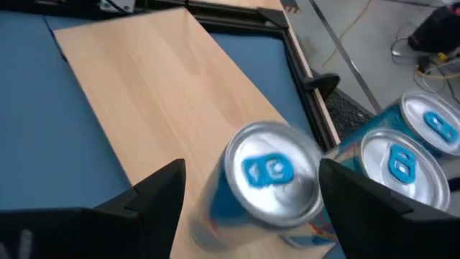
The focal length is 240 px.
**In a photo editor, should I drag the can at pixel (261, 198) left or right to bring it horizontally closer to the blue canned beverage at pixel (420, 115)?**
right

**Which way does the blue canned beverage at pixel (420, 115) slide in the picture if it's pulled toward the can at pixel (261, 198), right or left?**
left

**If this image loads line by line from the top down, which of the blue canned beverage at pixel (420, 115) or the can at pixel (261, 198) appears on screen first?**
the blue canned beverage

